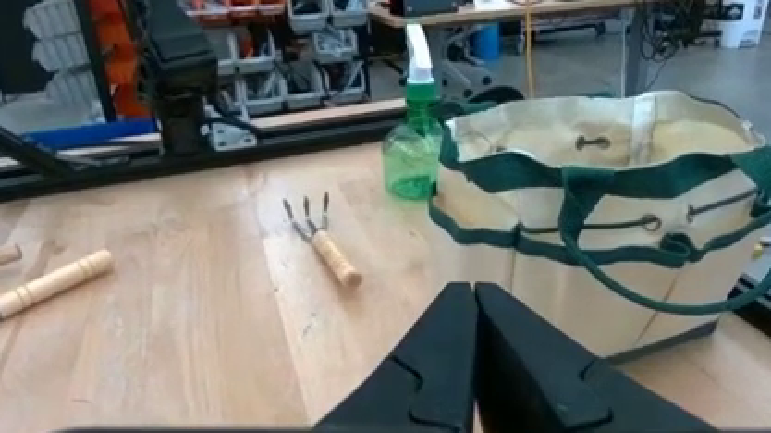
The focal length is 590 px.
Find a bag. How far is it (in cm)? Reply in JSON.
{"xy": [601, 210], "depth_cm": 28.9}
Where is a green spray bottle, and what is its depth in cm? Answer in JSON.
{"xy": [413, 141], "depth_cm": 59.6}
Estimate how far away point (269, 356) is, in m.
0.403
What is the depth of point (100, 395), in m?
0.375
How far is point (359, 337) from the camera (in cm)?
41.7
